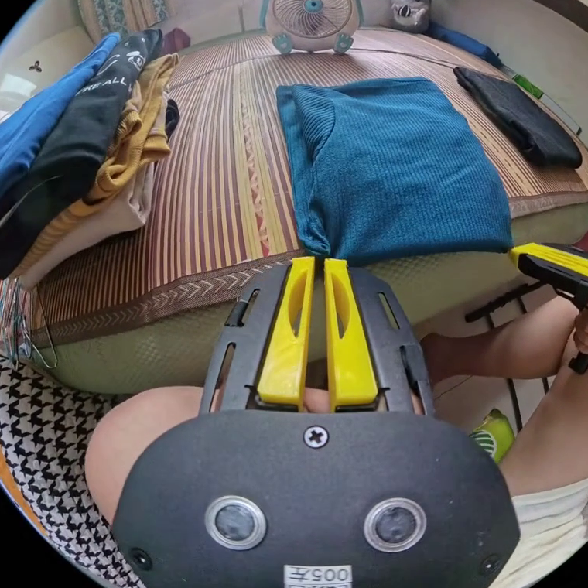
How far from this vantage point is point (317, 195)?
0.22 meters

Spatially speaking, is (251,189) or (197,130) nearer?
(251,189)

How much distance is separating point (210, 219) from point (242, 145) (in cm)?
14.5

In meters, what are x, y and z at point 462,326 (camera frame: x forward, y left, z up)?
(0.685, -0.645, -0.145)

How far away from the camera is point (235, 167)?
0.917 feet

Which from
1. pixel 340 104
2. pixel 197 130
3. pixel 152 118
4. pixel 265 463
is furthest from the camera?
pixel 197 130

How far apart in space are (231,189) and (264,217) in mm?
69

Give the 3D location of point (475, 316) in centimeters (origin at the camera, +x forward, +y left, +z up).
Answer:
(65.4, -68.9, -10.6)

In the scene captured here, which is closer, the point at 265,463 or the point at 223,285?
the point at 265,463

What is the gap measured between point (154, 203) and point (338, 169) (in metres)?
0.27

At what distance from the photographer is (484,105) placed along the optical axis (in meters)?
0.26

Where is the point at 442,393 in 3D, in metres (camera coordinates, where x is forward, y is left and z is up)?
(0.675, -0.555, -0.401)

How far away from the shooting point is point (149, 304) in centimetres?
24.3

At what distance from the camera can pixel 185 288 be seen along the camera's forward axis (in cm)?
23.3

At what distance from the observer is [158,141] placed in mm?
212

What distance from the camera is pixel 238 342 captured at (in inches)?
3.21

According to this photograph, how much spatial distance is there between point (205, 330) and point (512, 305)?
46.47 inches

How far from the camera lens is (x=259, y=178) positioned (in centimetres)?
27.3

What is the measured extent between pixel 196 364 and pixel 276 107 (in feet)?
1.47

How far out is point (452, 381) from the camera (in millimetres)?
679

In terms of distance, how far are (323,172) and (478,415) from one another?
1.05 m

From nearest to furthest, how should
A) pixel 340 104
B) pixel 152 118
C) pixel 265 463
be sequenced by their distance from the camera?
pixel 265 463 < pixel 152 118 < pixel 340 104

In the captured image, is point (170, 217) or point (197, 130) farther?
point (197, 130)
